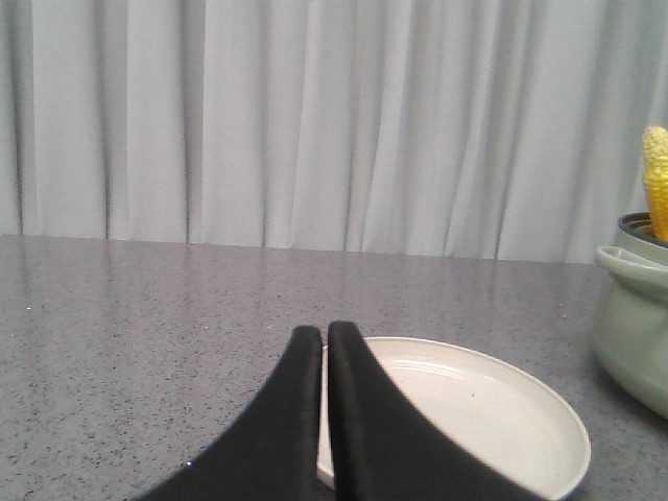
measured depth of the white plate at column 491, row 406 (centimeters) = 37.6
relative depth the spot at column 33, row 238 wrt the spot at column 563, row 436 (centimeters) = 45.5
the spot at column 565, row 18 camera depth (centimeters) = 73.5
the white plate at column 491, row 406 to the spot at column 648, row 396 dist (centimeters) = 10.9
